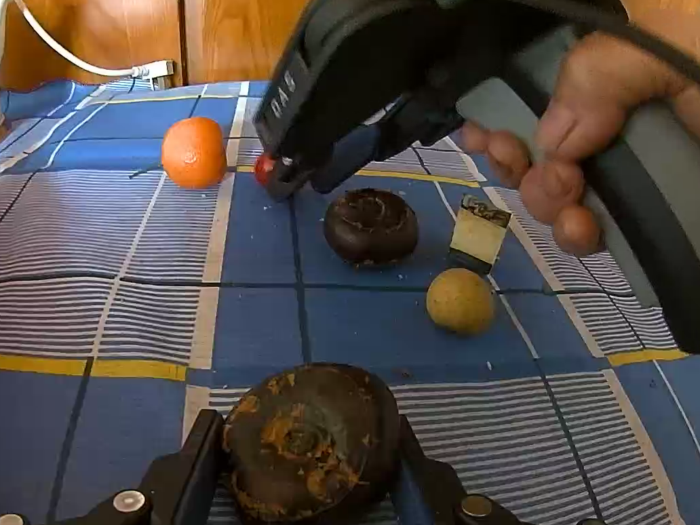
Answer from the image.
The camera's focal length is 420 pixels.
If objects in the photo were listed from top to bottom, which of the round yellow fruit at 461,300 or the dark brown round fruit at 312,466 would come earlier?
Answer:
The round yellow fruit
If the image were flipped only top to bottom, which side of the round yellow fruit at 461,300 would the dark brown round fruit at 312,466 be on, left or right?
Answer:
Left
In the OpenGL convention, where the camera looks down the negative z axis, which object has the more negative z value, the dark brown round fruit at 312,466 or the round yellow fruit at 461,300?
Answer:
The round yellow fruit
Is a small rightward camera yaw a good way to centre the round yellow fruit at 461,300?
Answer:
Yes
